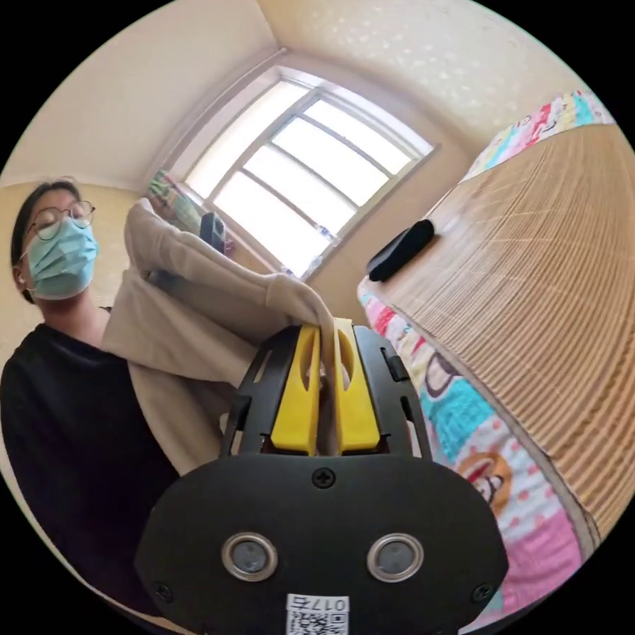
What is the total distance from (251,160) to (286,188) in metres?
0.653

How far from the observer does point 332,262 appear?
2.035m

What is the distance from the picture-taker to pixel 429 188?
5.186ft

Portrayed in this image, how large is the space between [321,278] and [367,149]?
1.677m

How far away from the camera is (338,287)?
2087 mm

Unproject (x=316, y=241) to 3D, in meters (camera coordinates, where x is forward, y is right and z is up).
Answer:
(2.148, -0.018, 0.855)

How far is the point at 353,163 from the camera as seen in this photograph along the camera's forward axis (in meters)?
1.869

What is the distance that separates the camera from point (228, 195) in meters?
2.104

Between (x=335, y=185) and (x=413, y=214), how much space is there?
923 millimetres

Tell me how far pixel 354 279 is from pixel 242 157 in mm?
2097

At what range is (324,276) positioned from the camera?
6.856ft

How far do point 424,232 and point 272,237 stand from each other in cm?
182.1

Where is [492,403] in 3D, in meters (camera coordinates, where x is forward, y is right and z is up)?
(0.166, 0.208, -0.101)

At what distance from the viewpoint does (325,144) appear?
1.837 metres

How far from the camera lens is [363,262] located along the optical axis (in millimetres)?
1955

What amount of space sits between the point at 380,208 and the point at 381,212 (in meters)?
0.046

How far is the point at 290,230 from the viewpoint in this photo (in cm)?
215.8

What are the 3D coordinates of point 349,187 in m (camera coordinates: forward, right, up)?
(1.955, 0.352, 1.465)
